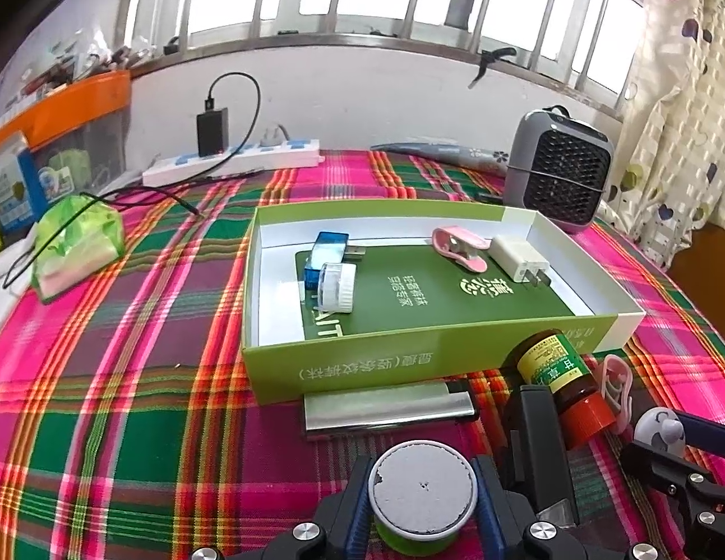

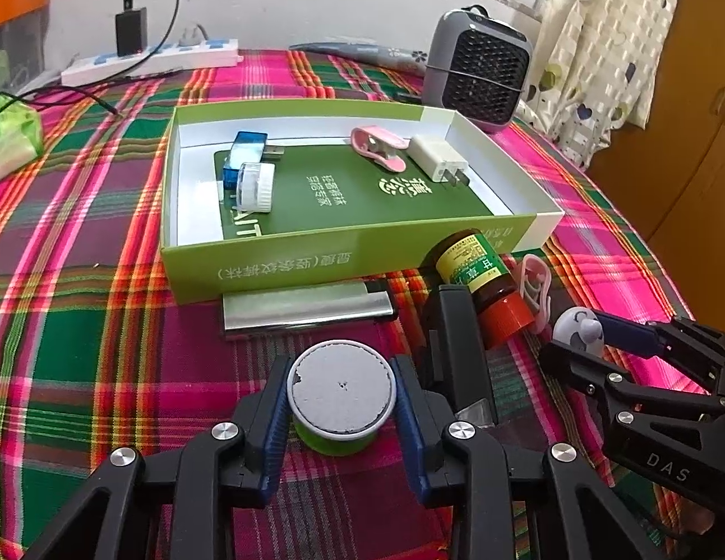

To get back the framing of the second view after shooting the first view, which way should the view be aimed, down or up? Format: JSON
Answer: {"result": "down"}
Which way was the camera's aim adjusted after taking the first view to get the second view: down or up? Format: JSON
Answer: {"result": "down"}
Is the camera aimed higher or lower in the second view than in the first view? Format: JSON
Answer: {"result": "lower"}
